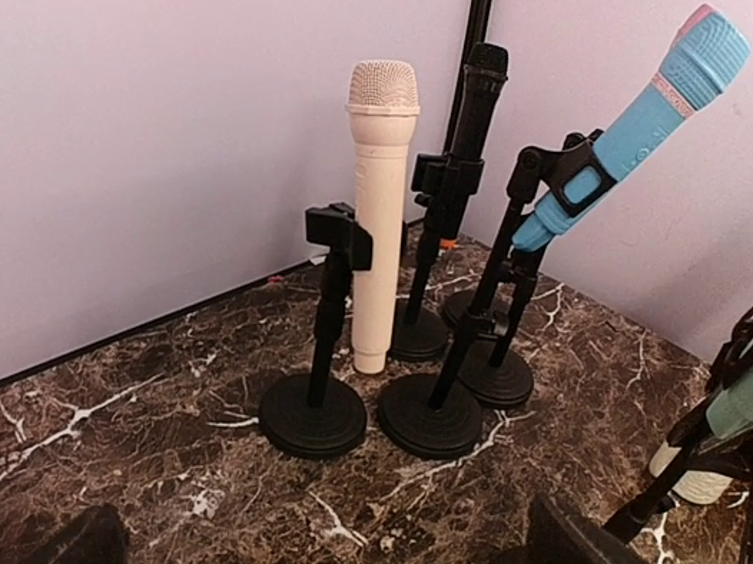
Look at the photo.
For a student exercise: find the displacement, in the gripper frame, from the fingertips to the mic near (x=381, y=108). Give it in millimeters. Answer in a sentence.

Go 38 mm to the right, 64 mm up and 246 mm forward.

